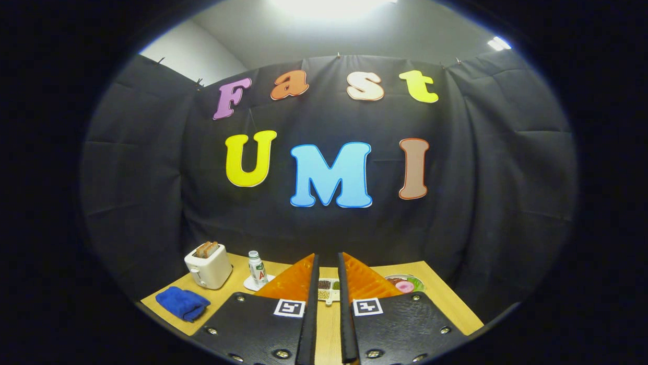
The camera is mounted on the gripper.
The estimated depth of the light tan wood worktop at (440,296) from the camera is 38cm.
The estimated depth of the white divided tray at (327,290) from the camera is 54cm.
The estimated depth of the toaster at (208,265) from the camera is 46cm.
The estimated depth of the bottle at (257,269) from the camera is 53cm.
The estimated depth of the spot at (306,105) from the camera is 73cm.
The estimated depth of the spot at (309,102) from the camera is 73cm.
